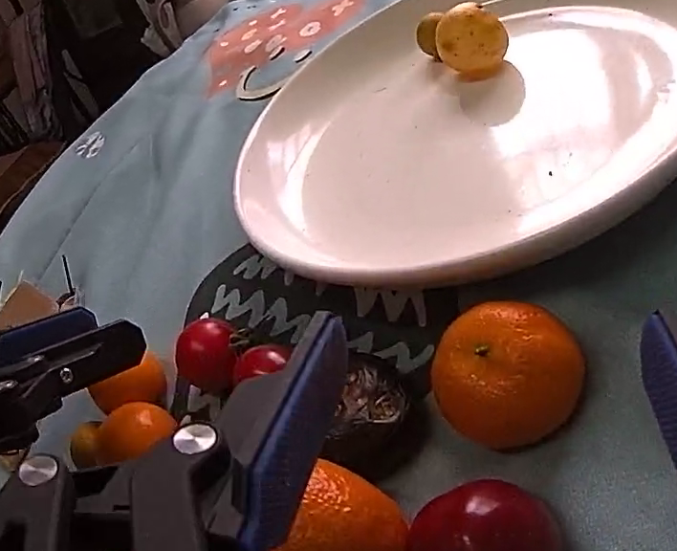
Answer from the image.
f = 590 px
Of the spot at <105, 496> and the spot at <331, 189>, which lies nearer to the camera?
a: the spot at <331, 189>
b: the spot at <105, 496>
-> b
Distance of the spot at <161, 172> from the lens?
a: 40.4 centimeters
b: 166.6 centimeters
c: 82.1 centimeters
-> a
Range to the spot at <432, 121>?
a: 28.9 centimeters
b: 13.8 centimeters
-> a
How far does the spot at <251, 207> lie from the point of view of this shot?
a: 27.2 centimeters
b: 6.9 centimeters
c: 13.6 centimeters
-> a
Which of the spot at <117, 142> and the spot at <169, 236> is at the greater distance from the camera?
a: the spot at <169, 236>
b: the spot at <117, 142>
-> b
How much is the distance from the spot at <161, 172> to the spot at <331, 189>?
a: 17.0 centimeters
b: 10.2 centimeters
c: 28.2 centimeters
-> a
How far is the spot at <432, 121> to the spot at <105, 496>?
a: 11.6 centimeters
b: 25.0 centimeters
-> b
